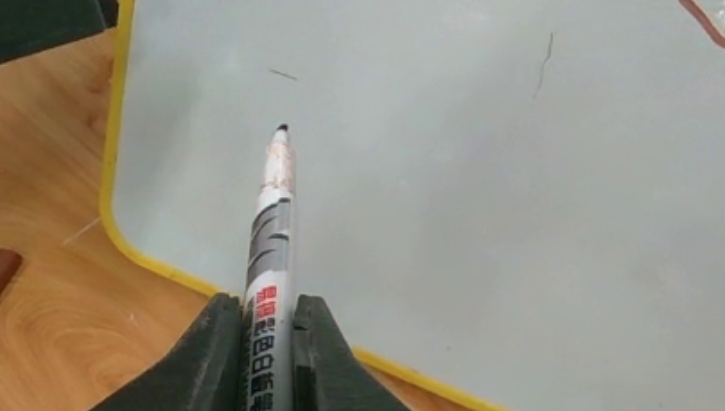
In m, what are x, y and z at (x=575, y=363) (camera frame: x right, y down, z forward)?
(0.079, 0.059, 0.294)

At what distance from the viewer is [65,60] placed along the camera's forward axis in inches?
16.60

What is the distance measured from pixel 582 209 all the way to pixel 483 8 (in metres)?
0.08

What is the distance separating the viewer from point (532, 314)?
0.29 m

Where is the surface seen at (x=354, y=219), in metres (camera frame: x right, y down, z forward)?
(-0.004, 0.006, 0.297)

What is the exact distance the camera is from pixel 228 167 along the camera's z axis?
303 mm

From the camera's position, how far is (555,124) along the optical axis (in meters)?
0.26

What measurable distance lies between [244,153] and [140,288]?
0.11 meters

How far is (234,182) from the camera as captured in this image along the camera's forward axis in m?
0.30

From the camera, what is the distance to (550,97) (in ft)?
0.85

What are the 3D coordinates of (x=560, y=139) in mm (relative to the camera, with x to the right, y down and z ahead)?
(66, -22, 265)

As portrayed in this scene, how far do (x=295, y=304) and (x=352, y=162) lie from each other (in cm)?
14.8

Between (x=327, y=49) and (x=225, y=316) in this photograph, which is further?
(x=327, y=49)

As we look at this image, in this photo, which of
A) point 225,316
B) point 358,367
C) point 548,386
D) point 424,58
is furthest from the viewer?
point 548,386

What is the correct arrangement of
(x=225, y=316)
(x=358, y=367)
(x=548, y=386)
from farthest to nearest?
(x=548, y=386) → (x=225, y=316) → (x=358, y=367)

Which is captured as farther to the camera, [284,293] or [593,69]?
[593,69]

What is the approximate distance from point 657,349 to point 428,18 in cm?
14.3

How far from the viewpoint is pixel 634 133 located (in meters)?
0.26

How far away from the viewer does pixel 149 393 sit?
0.306 feet

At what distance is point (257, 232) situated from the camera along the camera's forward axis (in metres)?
0.16

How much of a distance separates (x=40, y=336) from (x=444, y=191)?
203mm

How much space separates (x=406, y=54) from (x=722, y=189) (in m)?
0.11

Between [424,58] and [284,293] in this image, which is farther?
[424,58]
